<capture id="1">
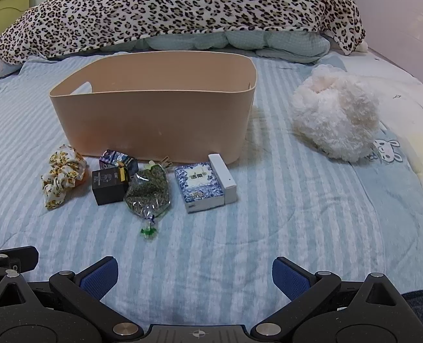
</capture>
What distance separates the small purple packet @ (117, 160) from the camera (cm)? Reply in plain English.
I'd say 31 cm.
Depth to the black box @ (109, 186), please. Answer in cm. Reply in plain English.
27 cm or so.
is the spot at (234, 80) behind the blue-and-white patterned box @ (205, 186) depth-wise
Yes.
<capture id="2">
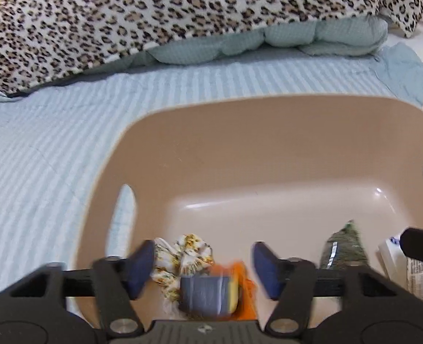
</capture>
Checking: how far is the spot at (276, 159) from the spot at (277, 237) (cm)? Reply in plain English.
That's roughly 8 cm.
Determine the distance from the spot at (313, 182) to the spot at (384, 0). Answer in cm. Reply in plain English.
It's about 68 cm.
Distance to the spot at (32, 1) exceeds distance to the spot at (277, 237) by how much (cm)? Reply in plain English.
by 25 cm
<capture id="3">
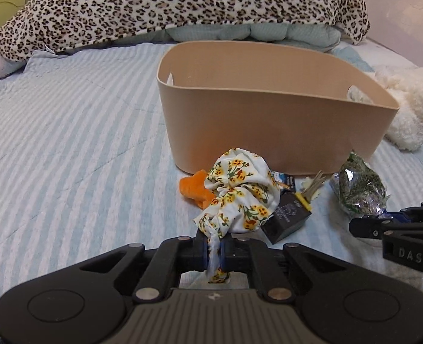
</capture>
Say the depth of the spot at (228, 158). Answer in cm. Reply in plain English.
It's 15 cm away.
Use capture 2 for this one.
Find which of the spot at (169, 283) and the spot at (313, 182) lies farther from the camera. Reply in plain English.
The spot at (313, 182) is more distant.
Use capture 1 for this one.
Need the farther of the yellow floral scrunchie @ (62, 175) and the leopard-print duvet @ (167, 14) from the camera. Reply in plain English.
That's the leopard-print duvet.
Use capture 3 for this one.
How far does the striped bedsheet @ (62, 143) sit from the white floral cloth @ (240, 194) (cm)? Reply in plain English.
I'd say 30 cm.
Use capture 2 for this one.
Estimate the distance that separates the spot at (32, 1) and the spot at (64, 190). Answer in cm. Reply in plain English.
I'd say 60 cm.
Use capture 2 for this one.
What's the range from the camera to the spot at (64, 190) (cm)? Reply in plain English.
The camera is 32 cm from the spot at (64, 190).
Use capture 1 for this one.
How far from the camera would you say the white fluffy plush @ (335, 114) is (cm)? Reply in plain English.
The white fluffy plush @ (335, 114) sits about 34 cm away.
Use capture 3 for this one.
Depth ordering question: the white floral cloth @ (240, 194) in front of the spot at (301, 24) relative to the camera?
Yes.
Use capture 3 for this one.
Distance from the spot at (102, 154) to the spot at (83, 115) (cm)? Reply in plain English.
It comes to 13 cm.
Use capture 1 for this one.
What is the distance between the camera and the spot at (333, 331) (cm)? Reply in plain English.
5 cm from the camera.
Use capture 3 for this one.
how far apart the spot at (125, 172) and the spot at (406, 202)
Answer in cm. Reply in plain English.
About 40 cm apart.
